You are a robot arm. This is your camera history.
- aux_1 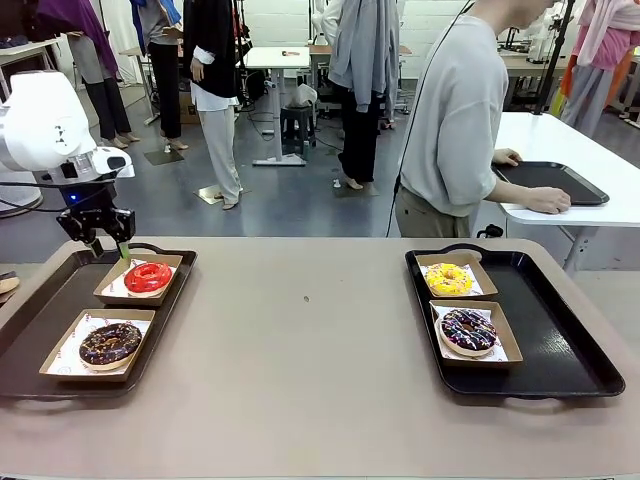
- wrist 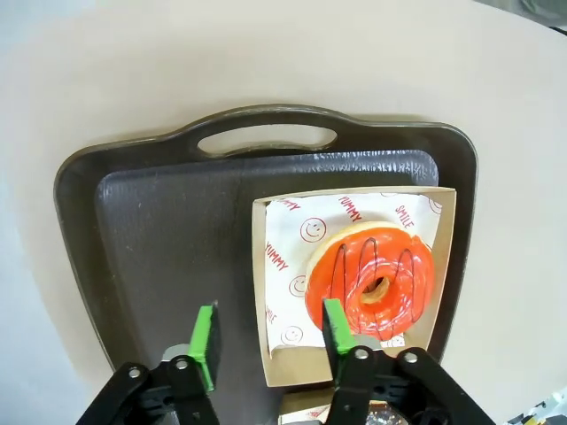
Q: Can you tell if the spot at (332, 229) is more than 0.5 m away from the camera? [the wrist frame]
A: no
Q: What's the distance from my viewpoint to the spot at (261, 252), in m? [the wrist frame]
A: Roughly 0.204 m from the viewpoint.
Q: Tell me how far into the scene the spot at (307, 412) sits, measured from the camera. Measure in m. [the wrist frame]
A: 0.260 m, roughly.
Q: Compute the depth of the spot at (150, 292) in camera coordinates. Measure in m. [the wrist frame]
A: Roughly 0.232 m from the viewpoint.
